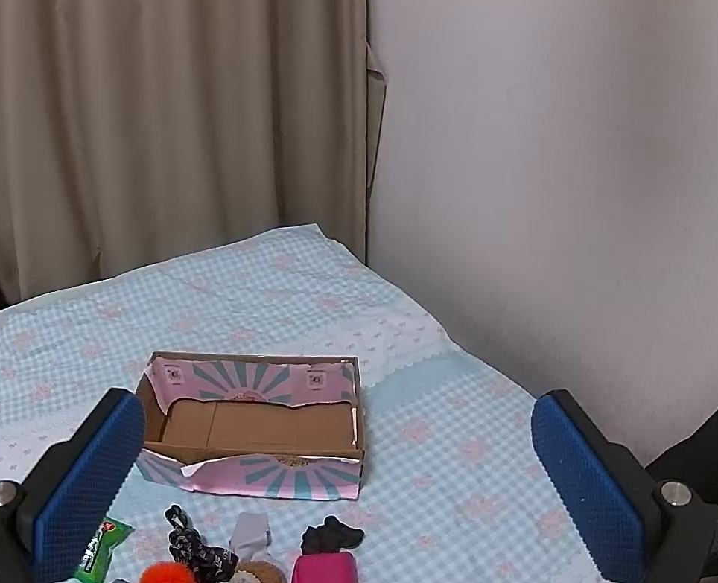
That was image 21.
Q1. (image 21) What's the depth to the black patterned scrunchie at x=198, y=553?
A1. 45.0 centimeters

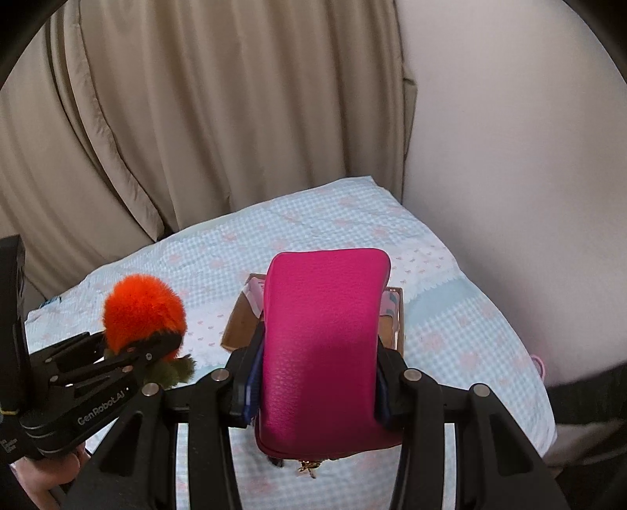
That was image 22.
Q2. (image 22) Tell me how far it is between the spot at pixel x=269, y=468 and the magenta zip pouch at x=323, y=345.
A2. 40.4 centimeters

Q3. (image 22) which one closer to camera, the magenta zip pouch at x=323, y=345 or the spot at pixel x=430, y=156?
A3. the magenta zip pouch at x=323, y=345

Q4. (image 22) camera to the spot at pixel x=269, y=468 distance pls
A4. 31.0 centimeters

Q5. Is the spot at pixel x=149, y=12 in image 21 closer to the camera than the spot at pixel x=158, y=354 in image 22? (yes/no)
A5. no

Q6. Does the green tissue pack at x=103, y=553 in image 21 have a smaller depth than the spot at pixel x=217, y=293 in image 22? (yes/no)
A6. yes

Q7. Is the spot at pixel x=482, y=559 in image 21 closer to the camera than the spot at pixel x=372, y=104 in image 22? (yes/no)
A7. yes

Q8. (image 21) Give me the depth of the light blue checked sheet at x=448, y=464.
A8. 60.8 centimeters

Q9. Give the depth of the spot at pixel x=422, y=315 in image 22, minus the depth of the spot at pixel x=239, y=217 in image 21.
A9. -66.7 centimeters

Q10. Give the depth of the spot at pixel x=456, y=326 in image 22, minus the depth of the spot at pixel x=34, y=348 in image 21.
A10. -28.8 centimeters

